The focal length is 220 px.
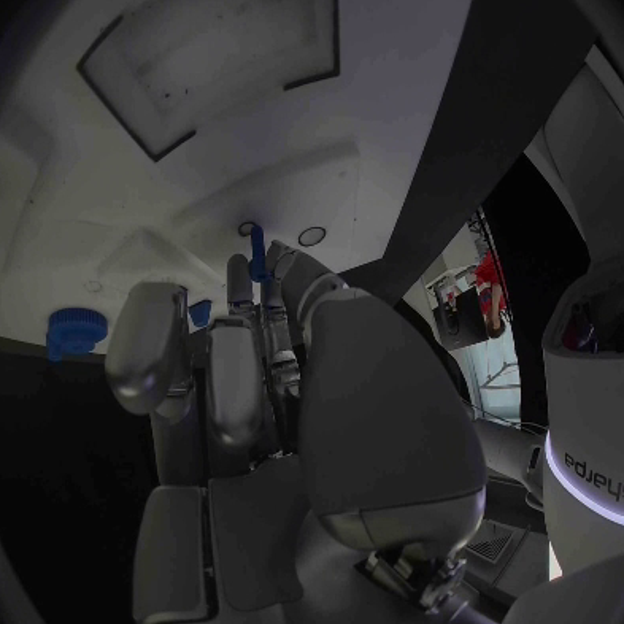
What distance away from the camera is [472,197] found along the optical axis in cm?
18.1

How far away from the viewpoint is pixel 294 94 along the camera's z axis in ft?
0.230

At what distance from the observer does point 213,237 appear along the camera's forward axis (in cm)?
12.7

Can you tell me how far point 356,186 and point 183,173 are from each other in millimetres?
102

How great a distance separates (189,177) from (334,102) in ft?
0.237

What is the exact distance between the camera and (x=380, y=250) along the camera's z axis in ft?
0.774

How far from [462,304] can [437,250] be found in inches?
58.25

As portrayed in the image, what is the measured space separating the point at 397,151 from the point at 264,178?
0.081 meters

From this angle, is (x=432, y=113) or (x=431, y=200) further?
(x=431, y=200)

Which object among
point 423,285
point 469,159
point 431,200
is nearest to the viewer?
point 469,159

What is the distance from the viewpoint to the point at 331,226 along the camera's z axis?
0.531ft

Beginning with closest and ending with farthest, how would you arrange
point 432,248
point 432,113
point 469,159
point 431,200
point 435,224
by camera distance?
1. point 432,113
2. point 469,159
3. point 431,200
4. point 435,224
5. point 432,248

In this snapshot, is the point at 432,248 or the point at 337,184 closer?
the point at 337,184

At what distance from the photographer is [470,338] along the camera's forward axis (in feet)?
4.494

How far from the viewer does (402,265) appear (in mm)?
314

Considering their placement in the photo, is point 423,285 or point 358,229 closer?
point 358,229

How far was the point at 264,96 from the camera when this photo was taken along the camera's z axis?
0.216 ft

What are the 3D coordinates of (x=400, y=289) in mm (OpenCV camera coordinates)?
(197, -41, 449)

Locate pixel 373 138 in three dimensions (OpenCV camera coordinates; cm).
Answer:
(3.3, -7.6, 10.0)

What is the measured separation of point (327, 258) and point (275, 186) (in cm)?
10.4

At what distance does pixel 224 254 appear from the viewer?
147 mm

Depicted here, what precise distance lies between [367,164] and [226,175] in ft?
0.267

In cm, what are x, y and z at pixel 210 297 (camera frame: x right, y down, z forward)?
(-9.9, -1.2, 19.5)
